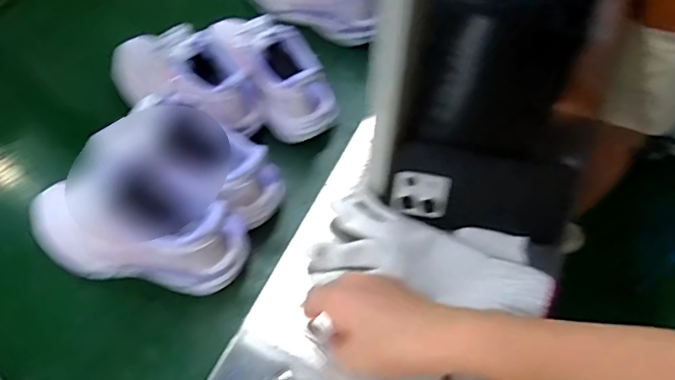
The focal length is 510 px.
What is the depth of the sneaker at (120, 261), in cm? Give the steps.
Edge pixels: (30, 224), (248, 252)
Actual size parallel to the image plane ≈ 20.5 cm
Apparent size = sqrt((248 - 30)^2 + (252 - 224)^2) = 220 px
Depth = focal length * actual size / apparent size = 510 * 20.5 / 220 = 47.5 cm
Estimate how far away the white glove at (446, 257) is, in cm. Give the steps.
Edge pixels: (311, 248), (555, 285)
Actual size parallel to the image plane ≈ 22.1 cm
Apparent size = sqrt((555 - 311)^2 + (285 - 248)^2) = 247 px
Depth = focal length * actual size / apparent size = 510 * 22.1 / 247 = 45.6 cm
